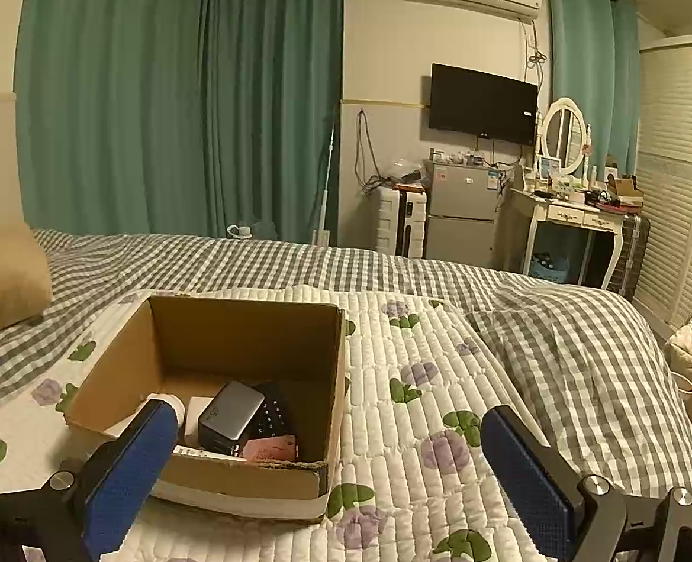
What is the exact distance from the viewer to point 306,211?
245.7 centimetres

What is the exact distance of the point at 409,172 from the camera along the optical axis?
192.1cm

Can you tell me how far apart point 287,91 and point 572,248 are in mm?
2212

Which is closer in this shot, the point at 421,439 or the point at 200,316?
the point at 421,439

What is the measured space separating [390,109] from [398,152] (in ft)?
0.965

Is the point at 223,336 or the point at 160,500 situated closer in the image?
the point at 160,500

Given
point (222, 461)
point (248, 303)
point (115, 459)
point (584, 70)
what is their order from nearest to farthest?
1. point (115, 459)
2. point (222, 461)
3. point (248, 303)
4. point (584, 70)

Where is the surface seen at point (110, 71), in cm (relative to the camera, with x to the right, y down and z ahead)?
(-100.1, -92.9, 114.3)

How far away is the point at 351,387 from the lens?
1.320 ft

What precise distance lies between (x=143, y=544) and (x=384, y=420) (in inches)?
10.36

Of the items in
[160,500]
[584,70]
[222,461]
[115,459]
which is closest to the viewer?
[115,459]

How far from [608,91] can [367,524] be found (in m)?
2.914

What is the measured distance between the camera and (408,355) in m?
0.447

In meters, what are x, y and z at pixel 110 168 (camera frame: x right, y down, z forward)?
(-1.012, -0.505, 1.296)

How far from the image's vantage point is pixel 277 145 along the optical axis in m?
2.289

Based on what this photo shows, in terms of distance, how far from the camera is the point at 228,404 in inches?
12.01

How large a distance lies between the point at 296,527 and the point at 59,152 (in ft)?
4.681

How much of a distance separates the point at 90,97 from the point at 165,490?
154.4 centimetres

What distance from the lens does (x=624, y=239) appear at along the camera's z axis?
6.197 feet

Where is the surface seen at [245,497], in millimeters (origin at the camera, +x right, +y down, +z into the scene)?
(-74, 162, 232)

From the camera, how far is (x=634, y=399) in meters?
0.235

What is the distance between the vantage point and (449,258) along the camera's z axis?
2.095 metres

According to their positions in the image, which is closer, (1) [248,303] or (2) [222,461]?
(2) [222,461]
